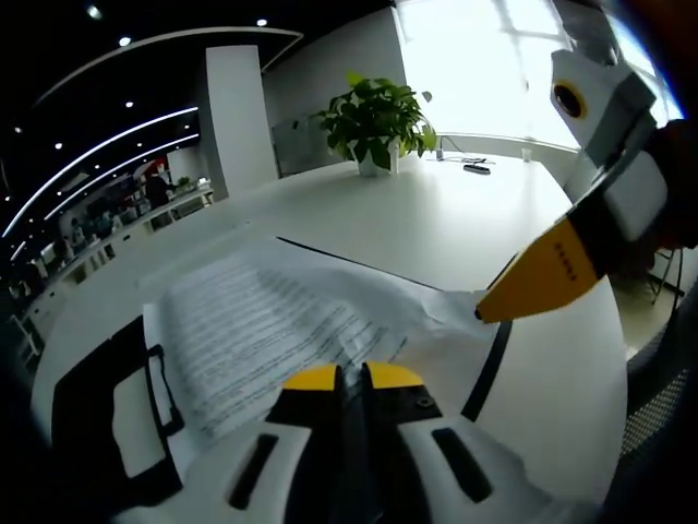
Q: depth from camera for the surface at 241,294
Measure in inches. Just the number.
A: 7.9
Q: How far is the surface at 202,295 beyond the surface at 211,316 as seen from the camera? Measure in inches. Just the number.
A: 1.2
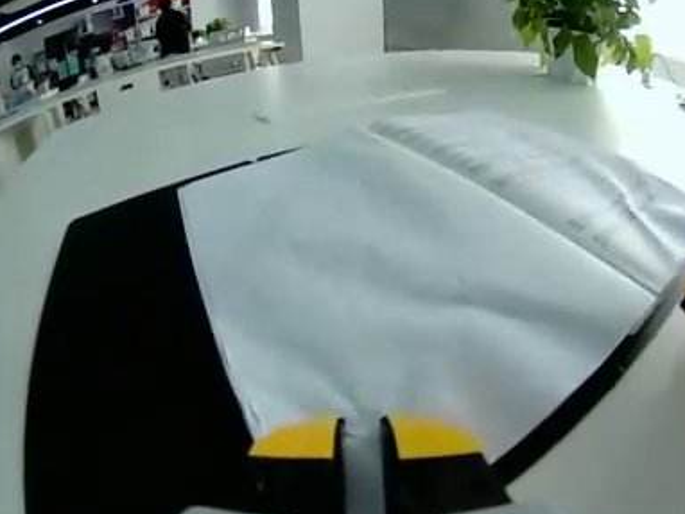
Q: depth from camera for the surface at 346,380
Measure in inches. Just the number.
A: 5.4
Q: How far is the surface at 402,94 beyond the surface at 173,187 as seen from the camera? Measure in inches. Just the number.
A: 8.7
